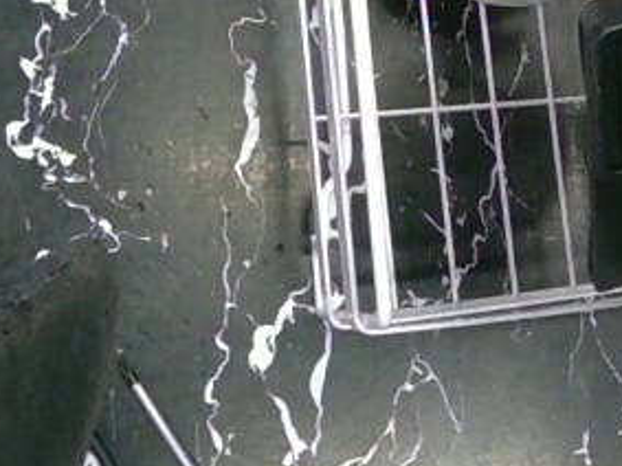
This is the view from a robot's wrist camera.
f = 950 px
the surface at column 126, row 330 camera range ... 42.4 cm
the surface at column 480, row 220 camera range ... 44.8 cm
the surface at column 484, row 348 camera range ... 44.6 cm
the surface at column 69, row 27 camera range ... 42.6 cm
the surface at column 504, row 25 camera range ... 45.3 cm
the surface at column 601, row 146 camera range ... 24.5 cm
